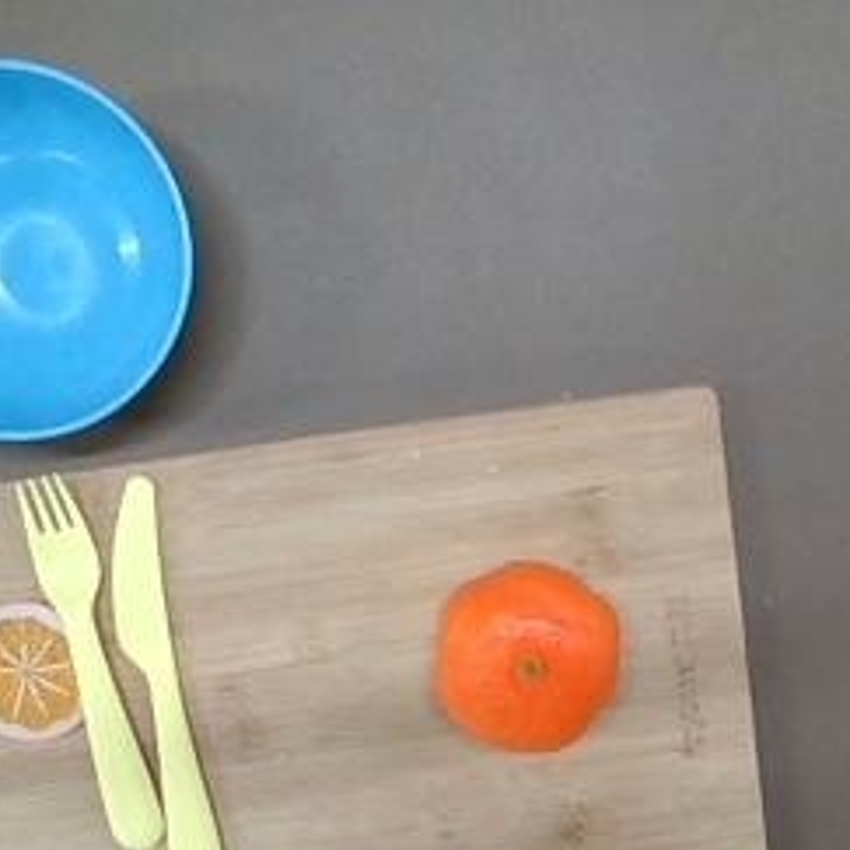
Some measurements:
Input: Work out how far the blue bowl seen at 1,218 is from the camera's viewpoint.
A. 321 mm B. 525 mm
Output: B
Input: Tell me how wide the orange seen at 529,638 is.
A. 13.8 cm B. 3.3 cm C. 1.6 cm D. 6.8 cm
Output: D
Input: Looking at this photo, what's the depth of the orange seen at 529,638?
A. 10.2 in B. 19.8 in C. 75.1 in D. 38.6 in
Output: B
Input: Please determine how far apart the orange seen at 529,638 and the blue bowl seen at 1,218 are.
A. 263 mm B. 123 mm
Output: A
